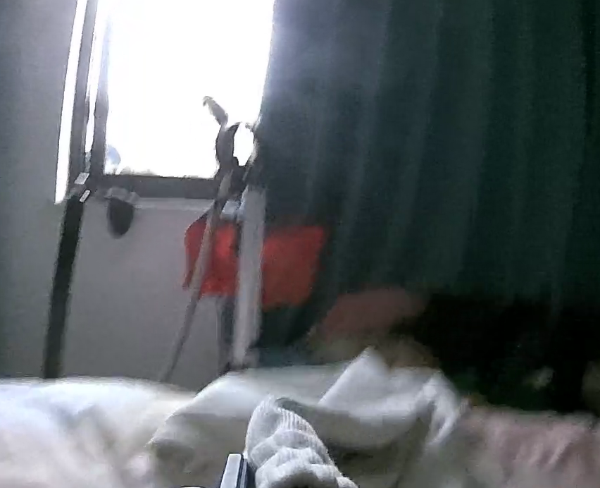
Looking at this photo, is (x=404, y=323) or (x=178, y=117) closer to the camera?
(x=404, y=323)

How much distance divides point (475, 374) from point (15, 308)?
1.449 m

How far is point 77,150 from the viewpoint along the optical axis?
5.528 ft

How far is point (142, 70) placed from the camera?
1693mm

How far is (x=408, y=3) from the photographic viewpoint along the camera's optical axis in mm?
1530

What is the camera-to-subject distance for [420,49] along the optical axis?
153.7cm

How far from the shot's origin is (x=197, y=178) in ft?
5.557

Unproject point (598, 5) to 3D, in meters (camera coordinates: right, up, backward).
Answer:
(1.108, 0.942, -1.588)

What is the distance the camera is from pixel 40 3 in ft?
5.192

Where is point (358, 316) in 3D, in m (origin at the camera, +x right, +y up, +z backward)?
(0.157, -0.189, -1.384)

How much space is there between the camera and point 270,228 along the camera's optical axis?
130.8 centimetres

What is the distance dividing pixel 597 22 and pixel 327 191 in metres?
1.232

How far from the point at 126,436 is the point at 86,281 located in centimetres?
121.3

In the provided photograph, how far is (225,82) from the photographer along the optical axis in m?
1.696

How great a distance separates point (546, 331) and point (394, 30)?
993 mm

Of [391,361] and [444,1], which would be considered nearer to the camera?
[391,361]
